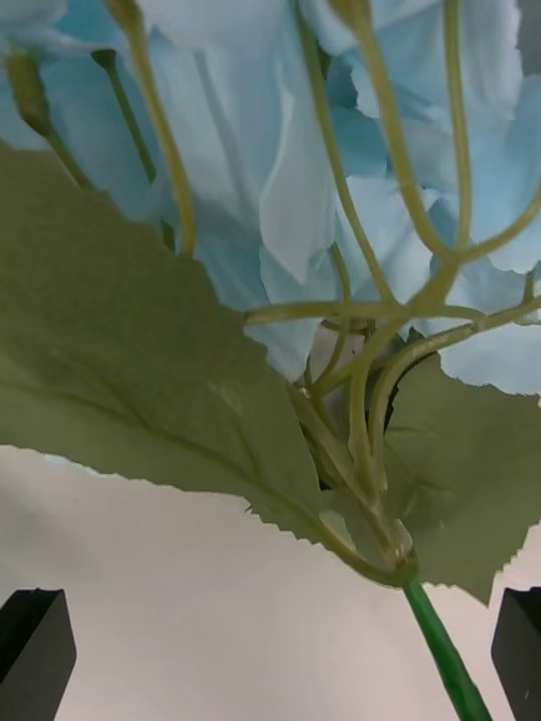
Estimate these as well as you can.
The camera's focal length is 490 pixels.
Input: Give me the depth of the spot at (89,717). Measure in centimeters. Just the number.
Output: 25.0
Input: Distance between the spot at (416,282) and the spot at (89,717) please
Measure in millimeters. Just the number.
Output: 281
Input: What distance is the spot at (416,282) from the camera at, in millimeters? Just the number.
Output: 93
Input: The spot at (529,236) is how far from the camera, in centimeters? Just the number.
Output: 8.4
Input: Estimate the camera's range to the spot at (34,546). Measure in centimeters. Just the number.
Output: 17.7
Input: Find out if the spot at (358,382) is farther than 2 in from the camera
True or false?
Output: True
